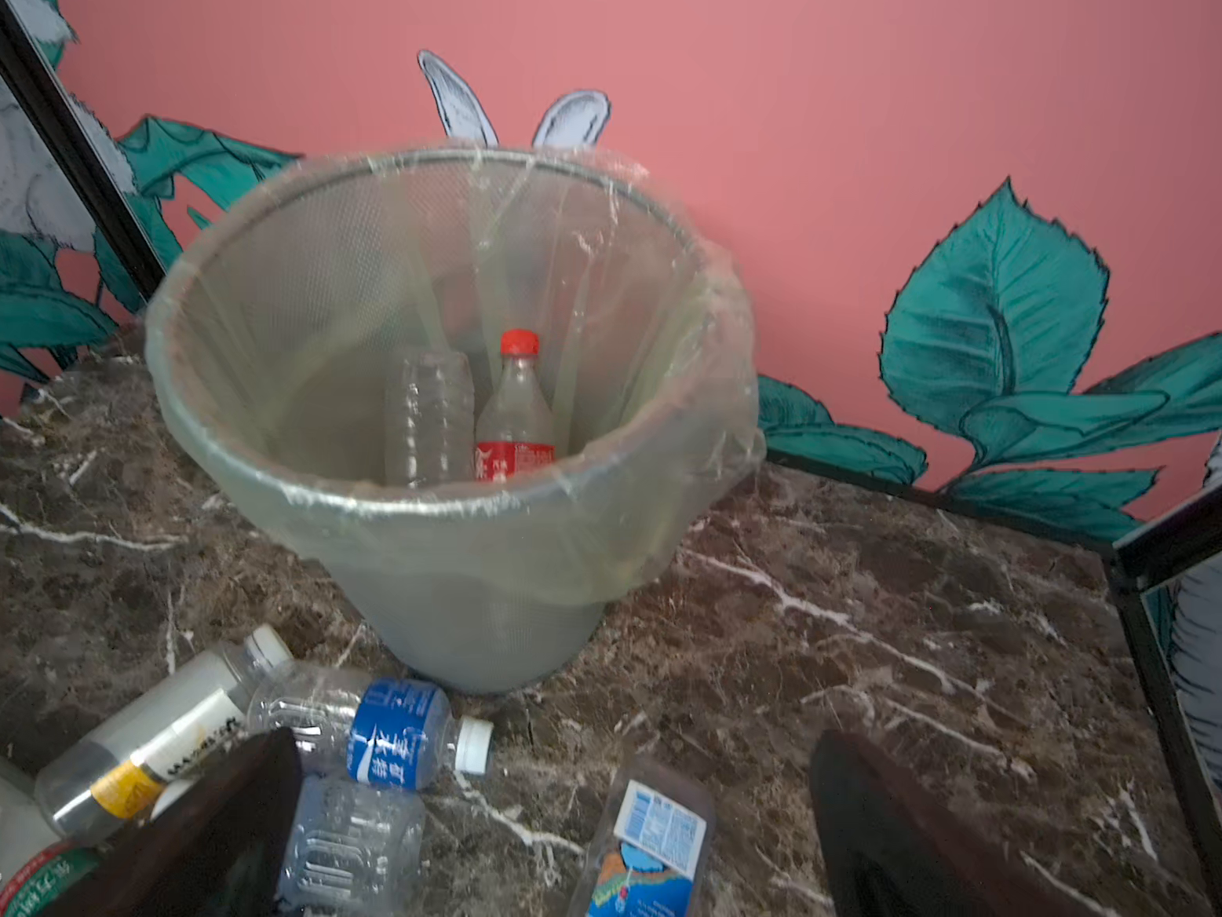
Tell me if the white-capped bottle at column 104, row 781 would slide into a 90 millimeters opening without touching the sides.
Yes
